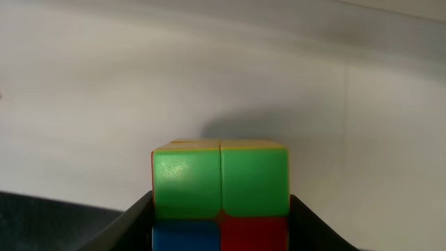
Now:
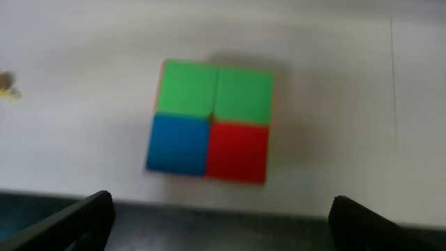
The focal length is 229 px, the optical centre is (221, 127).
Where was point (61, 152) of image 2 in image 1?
[43, 144]
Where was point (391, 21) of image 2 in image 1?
[346, 60]
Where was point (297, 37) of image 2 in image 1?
[266, 64]
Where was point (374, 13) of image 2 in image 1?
[332, 51]
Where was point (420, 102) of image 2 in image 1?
[365, 129]
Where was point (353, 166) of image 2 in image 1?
[305, 179]
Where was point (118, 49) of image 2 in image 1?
[108, 58]
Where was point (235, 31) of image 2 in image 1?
[214, 54]
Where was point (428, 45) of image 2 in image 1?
[374, 82]
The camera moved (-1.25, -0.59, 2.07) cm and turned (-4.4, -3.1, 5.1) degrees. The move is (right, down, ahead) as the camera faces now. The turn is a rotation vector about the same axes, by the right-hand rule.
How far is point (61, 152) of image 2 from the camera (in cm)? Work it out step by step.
Same point in image 1: (43, 144)
Lens distortion: small
Corrected for the turn = (43, 144) rotated by (4.4, 3.1, -5.1) degrees = (64, 141)
Disparity in y = 141 - 152 = -11 px
Pixels from centre = 141 - 127 = 14 px
Depth = (focal length × move down - pixels from centre × move ahead) / disparity = (229 × (-0.59) - 14 × 2.07) / (-11) = (-135.11 - 28.98) / (-11) = -164.09 / (-11) = 14.9 cm
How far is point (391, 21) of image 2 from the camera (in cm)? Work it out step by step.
Same point in image 1: (346, 60)
Lens distortion: small
Corrected for the turn = (346, 60) rotated by (4.4, 3.1, -5.1) degrees = (359, 26)
Disparity in x = 359 - 391 = -32 px
Pixels from centre = 359 - 221 = 138 px
Depth = (focal length × move right - pixels from centre × move ahead) / disparity = (229 × (-1.25) - 138 × 2.07) / (-32) = (-286.25 - 285.66) / (-32) = -571.91 / (-32) = 17.9 cm
